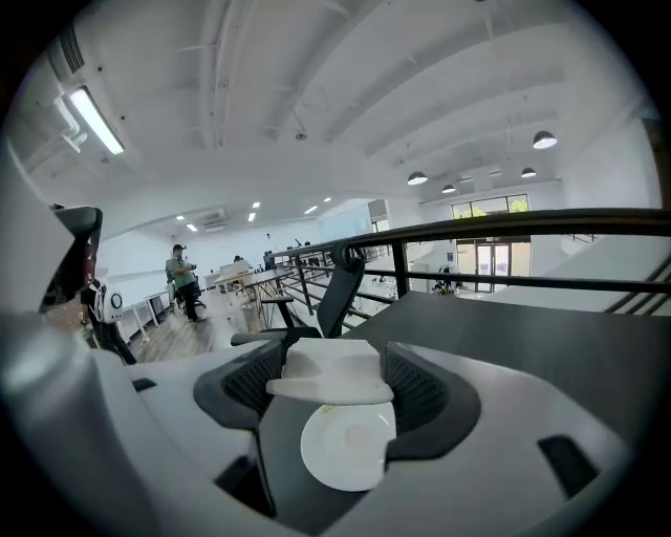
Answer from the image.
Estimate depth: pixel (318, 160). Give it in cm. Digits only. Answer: 369.5
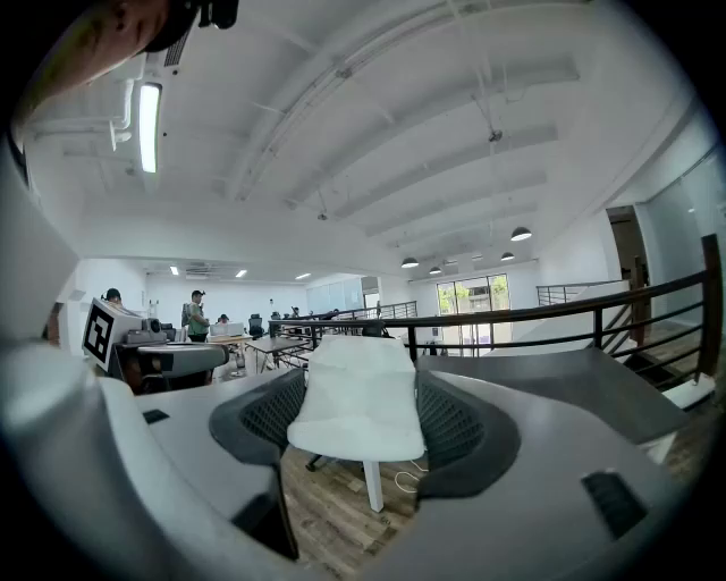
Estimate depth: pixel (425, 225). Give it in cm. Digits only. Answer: 540.8
